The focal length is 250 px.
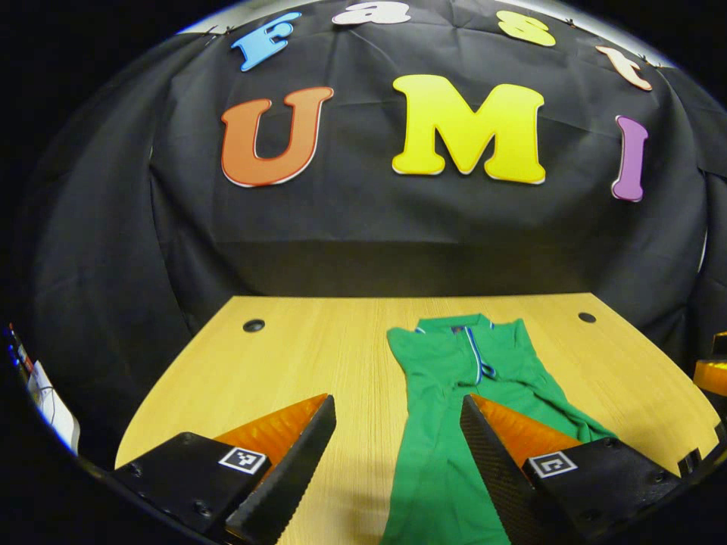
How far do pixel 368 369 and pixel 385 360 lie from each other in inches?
1.27

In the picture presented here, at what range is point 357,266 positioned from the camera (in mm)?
515

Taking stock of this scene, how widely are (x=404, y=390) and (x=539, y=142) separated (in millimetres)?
581

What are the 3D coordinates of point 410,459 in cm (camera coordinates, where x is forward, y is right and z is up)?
(19.0, 4.2, -23.7)

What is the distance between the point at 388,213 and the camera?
1.490ft

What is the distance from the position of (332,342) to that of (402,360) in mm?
133

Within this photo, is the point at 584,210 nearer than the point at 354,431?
No

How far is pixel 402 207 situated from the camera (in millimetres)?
446

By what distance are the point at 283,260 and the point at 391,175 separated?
1.009ft

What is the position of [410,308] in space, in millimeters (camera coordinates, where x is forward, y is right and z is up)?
(508, 101, -88)

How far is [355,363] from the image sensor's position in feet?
1.191

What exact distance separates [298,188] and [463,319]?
44.8 cm

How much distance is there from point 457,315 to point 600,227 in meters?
0.469

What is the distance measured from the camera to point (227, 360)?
14.14 inches

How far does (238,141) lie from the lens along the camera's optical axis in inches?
16.36

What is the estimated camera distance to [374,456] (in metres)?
0.200

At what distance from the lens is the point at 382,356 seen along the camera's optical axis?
376 mm

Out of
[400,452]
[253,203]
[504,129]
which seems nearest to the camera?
[400,452]

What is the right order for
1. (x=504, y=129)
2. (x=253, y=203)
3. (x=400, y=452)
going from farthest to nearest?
1. (x=253, y=203)
2. (x=504, y=129)
3. (x=400, y=452)

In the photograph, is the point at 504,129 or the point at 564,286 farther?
the point at 564,286

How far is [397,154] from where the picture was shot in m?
0.405

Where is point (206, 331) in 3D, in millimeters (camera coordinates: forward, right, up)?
(437, -350, -141)
